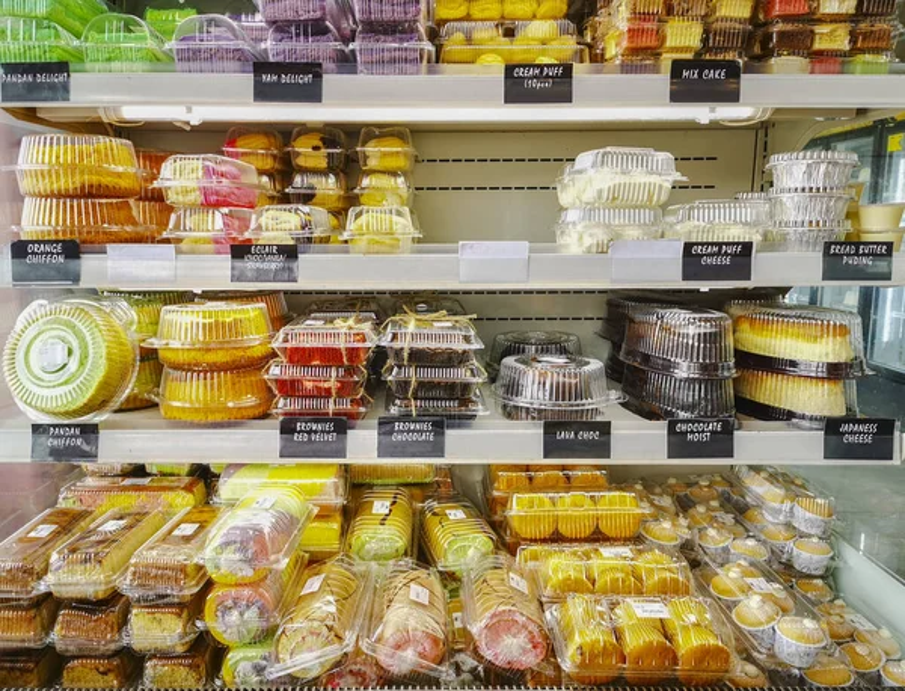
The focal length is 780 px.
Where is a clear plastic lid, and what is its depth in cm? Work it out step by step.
Pixel: (573, 515)
Edge pixels: (506, 515), (643, 515)
Apparent size = 643 - 506 = 137 px
Real size ≈ 22.8 cm
Depth = focal length · real size / apparent size = 780 · 22.8 / 137 = 129.8 cm
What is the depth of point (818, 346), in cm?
113.1
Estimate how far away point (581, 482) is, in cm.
135.4
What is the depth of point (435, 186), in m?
1.505
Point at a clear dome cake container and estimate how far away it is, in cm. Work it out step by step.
Pixel: (800, 341)
Edge pixels: (733, 334), (863, 349)
Apparent size = √((863 - 733)² + (349 - 334)²) = 131 px
Real size ≈ 19.2 cm
Depth = focal length · real size / apparent size = 780 · 19.2 / 131 = 114.3 cm
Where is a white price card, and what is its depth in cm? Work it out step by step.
Pixel: (141, 264)
Edge pixels: (107, 264), (175, 263)
Apparent size = √((175 - 107)² + (264 - 263)²) = 68 px
Real size ≈ 9.3 cm
Depth = focal length · real size / apparent size = 780 · 9.3 / 68 = 106.7 cm
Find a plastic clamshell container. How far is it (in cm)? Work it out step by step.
Pixel: (641, 640)
Edge pixels: (552, 634), (732, 646)
Apparent size = √((732 - 552)² + (646 - 634)²) = 180 px
Real size ≈ 24.5 cm
Depth = focal length · real size / apparent size = 780 · 24.5 / 180 = 106.2 cm
